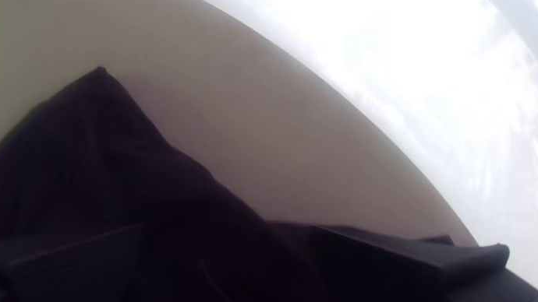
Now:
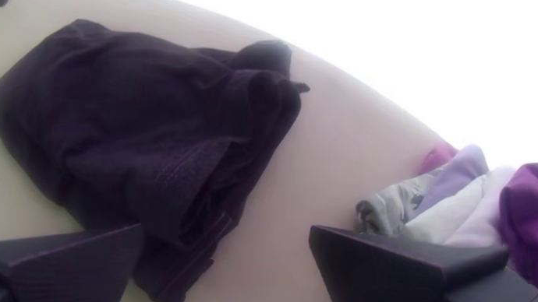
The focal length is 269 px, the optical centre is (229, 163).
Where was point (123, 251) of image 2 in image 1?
on the gripper
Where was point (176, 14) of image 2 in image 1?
[287, 98]
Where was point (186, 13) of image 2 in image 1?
[305, 100]
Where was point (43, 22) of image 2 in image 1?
[51, 46]
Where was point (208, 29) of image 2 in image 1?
[342, 156]
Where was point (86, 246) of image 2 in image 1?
on the gripper
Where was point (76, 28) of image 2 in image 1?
[86, 112]
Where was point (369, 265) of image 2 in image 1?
on the gripper
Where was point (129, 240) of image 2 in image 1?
on the gripper
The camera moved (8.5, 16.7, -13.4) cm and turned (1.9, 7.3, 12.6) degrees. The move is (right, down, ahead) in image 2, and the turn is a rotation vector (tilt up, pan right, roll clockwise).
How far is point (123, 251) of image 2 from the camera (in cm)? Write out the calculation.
In image 1: it moves with the camera, so can't triangulate
Depth ≈ 8.6 cm
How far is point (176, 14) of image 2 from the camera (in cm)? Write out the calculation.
In image 1: (287, 98)
Lens distortion: too large to triangulate
Depth ≈ 34.1 cm
